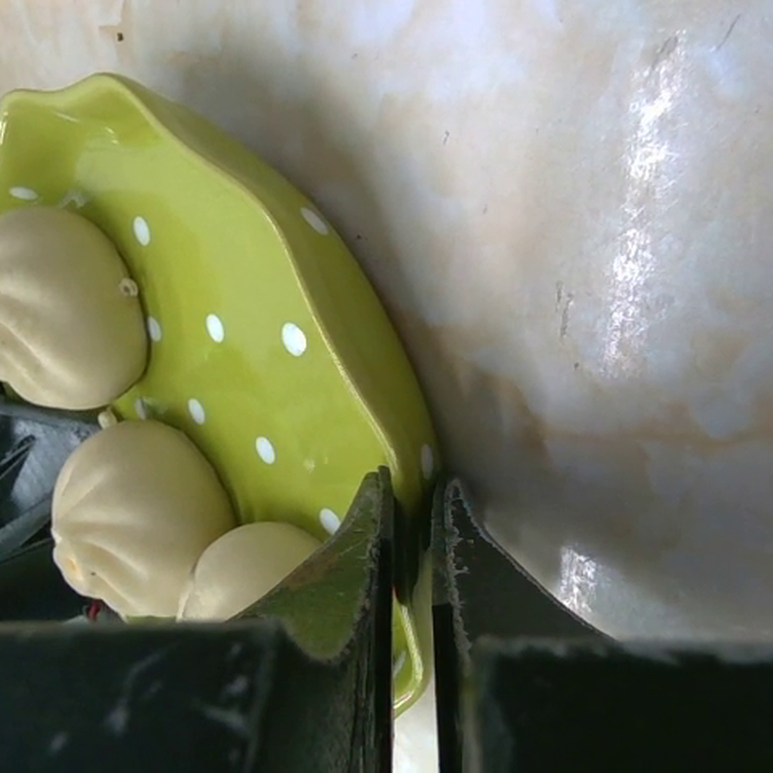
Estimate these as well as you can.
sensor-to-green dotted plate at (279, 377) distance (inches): 6.5
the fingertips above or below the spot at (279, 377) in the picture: below
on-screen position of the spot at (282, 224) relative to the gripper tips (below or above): above
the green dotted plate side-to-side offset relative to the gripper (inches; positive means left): 1.3
